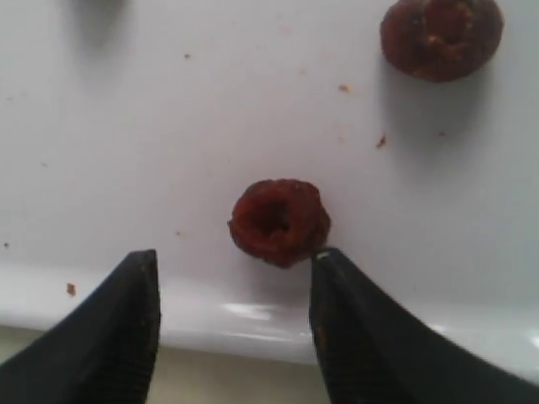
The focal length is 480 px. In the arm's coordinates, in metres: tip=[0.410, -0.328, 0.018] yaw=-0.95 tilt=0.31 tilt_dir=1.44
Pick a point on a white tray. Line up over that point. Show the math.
White tray: at (122, 144)
Spot straight below the gripper: (247, 260)
Gap right in the picture ~ -0.048 m
Gap up in the picture ~ 0.029 m
Picture right, in the arm's axes = (cos(yaw), sin(yaw)) = (cos(-0.95), sin(-0.95)) = (0.582, -0.813)
Picture up, in the arm's axes = (-sin(yaw), cos(yaw)) = (0.813, 0.582)
Move = gap right * picture right + gap up * picture up = -0.048 * (0.582, -0.813) + 0.029 * (0.813, 0.582) = (-0.004, 0.056) m
Target = tip + move = (0.410, -0.328) + (-0.004, 0.056) = (0.406, -0.272) m
Distance to move = sqrt((-0.004)**2 + 0.056**2) = 0.056 m
Lined up before moving (within 0.02 m)? 0.056 >= 0.02, so no
